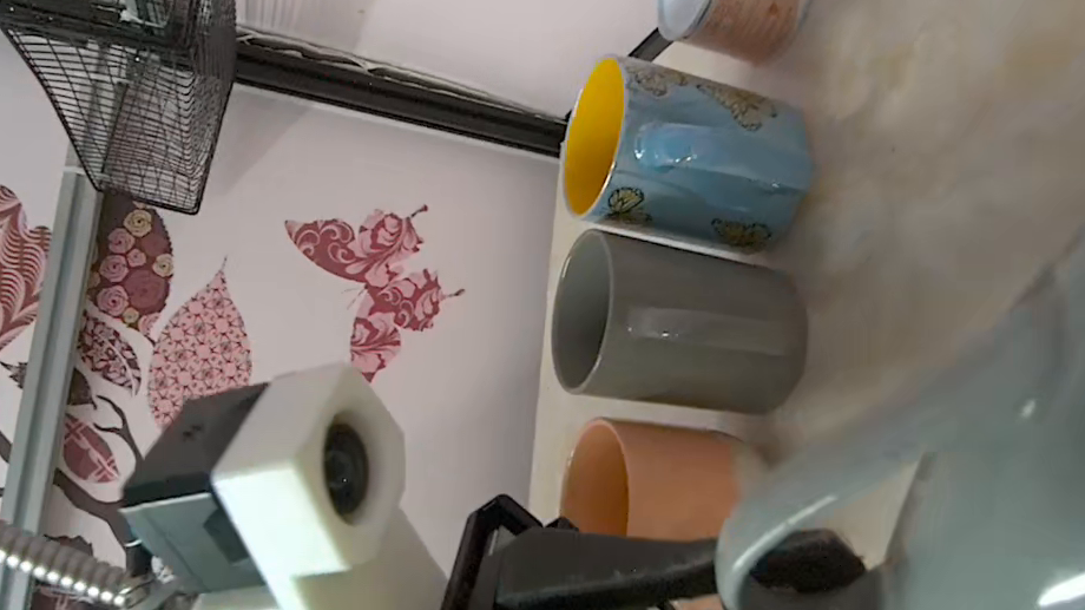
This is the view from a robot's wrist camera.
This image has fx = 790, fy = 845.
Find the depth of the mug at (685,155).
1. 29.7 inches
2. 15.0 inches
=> 2
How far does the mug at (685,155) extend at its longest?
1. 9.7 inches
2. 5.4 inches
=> 2
